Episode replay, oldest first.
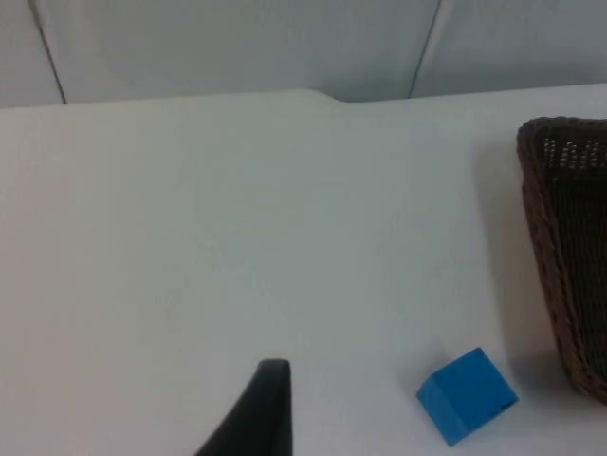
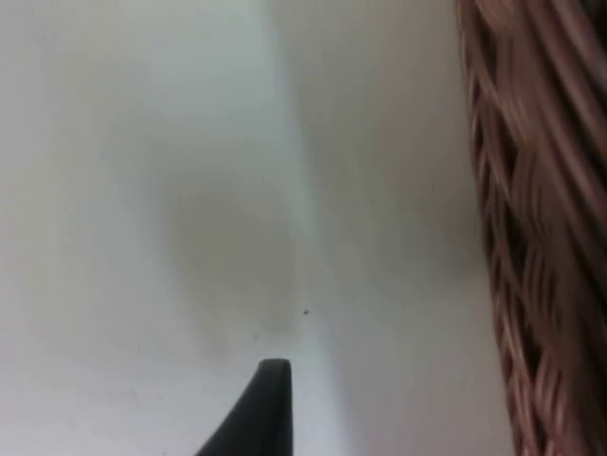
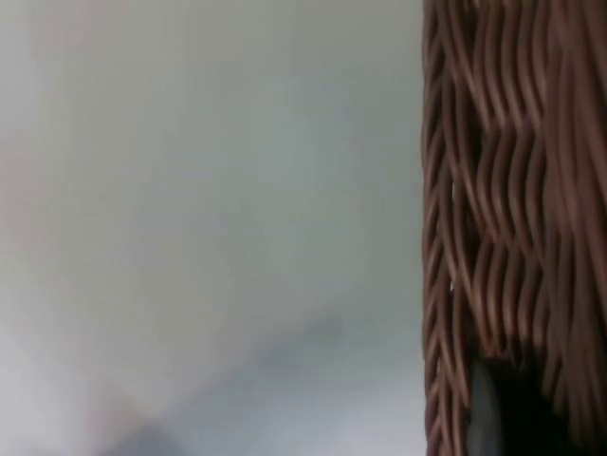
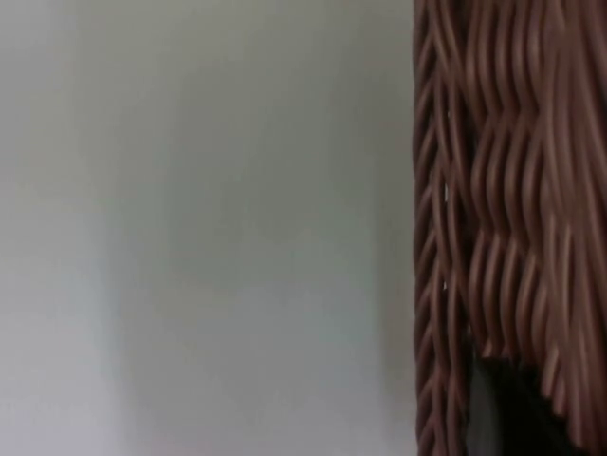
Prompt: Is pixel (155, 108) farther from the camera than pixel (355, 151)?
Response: No

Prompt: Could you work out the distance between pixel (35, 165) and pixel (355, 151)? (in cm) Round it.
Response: 11 centimeters

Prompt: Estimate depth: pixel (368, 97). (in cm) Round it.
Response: 23 centimeters

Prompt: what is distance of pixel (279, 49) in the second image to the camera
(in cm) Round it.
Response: 14 centimeters

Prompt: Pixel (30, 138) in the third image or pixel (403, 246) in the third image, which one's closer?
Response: Pixel (30, 138) in the third image

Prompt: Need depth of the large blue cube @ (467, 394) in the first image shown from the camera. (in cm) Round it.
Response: 44 centimeters

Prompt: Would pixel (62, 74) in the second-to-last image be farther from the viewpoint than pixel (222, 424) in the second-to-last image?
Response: No

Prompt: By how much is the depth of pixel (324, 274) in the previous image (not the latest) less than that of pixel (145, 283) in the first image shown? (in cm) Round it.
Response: 24 centimeters

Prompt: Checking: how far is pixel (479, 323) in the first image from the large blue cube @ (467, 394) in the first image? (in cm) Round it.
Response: 11 centimeters

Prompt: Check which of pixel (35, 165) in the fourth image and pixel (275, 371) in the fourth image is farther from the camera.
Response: Pixel (275, 371) in the fourth image

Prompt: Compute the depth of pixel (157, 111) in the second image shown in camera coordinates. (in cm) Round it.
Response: 13 centimeters

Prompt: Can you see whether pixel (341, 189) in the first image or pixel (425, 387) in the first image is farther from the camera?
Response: Pixel (341, 189) in the first image

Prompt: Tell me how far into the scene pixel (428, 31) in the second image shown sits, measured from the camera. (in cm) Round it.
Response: 15 centimeters

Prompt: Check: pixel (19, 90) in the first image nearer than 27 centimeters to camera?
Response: No

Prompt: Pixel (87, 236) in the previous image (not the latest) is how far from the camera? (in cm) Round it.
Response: 24 centimeters

